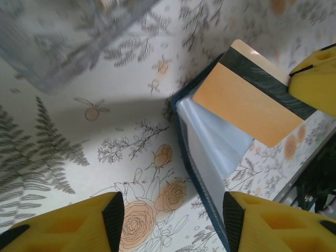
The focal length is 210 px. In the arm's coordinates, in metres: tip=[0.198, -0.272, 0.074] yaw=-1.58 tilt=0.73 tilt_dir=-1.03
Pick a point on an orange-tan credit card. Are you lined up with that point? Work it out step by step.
Orange-tan credit card: at (246, 105)
Going straight down, the gripper lands at: (118, 168)
Gap right in the image: about 0.084 m
Gap up in the image: about 0.044 m
Image right, in the arm's axes = (cos(yaw), sin(yaw)) = (cos(-1.58), sin(-1.58)) = (-0.009, -1.000)
Image up, in the arm's axes = (-sin(yaw), cos(yaw)) = (1.000, -0.009)
Move = gap right * image right + gap up * image up = 0.084 * (-0.009, -1.000) + 0.044 * (1.000, -0.009) = (0.043, -0.084) m
Goal = tip + move = (0.198, -0.272) + (0.043, -0.084) = (0.241, -0.356) m
Length of the move = sqrt(0.043^2 + (-0.084)^2) = 0.094 m
Lined up (within 0.02 m)? 0.094 >= 0.02, so no
